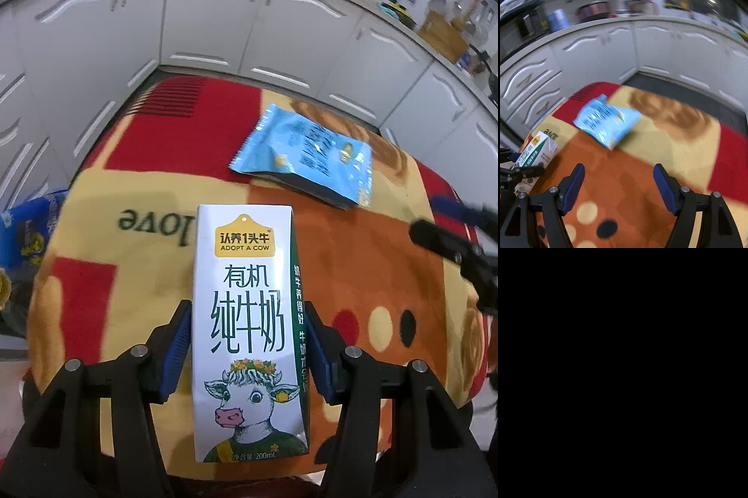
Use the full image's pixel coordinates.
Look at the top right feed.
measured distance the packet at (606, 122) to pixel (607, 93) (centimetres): 13.8
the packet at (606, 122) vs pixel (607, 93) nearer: packet at (606, 122)
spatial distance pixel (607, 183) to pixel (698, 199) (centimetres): 12.7
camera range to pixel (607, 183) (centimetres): 15.4
